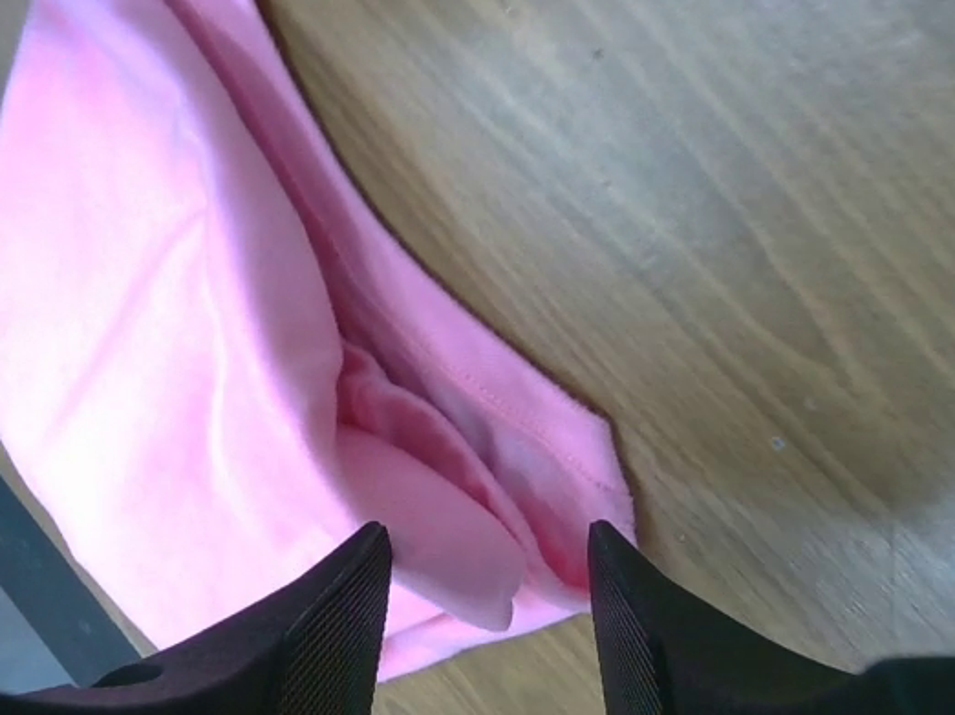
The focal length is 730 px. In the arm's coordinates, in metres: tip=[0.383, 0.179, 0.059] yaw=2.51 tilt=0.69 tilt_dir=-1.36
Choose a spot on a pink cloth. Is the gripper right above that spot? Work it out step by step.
Pink cloth: at (222, 375)
Where the gripper would land: (563, 472)
Offset right in the picture ≈ -0.082 m
Offset up in the picture ≈ 0.021 m
Picture right, in the arm's axes = (cos(yaw), sin(yaw)) = (cos(2.51), sin(2.51)) = (-0.807, 0.590)
Picture up, in the arm's axes = (-sin(yaw), cos(yaw)) = (-0.590, -0.807)
Move = offset right × picture right + offset up × picture up = -0.082 × (-0.807, 0.590) + 0.021 × (-0.590, -0.807) = (0.054, -0.065) m
Target = tip + move = (0.383, 0.179) + (0.054, -0.065) = (0.437, 0.114) m
Length of the move = √(0.054² + (-0.065)²) = 0.085 m
Lined up (within 0.02 m)? 0.085 ≥ 0.02, so no
